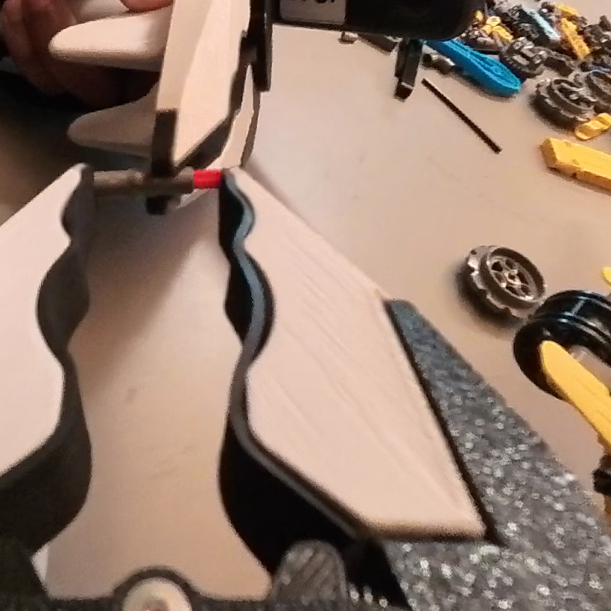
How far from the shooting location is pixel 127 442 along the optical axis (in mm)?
194

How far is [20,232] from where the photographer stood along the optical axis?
0.099 meters

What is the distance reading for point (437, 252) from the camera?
1.025 feet

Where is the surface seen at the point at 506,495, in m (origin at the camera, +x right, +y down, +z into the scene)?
(0.020, 0.020, 0.076)

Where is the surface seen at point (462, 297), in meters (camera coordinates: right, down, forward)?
(0.067, -0.006, 0.302)

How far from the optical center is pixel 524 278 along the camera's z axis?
309mm

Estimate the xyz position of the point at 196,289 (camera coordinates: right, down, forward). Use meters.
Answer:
(-0.045, -0.007, 0.236)

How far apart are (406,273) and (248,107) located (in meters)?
0.116

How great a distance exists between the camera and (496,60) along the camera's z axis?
440mm

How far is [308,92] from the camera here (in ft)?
1.105

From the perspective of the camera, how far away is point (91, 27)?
17.0 cm

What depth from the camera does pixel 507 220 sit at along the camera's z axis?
35.0 centimetres

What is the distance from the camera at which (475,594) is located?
0.066m
